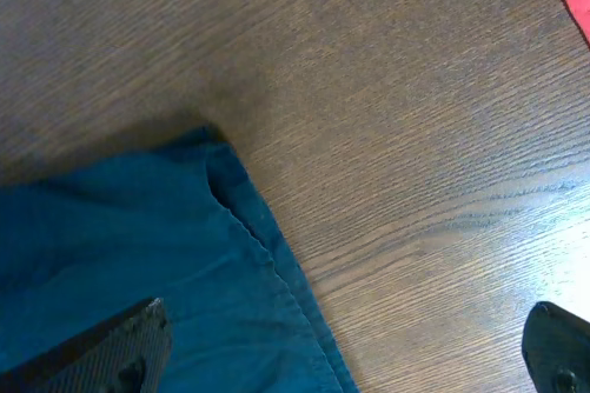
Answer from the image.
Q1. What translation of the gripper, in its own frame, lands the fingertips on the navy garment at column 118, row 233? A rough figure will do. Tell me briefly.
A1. It's 0.16 m left, 0.07 m down and 0.15 m forward.

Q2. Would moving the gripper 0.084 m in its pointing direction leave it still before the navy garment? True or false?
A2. True

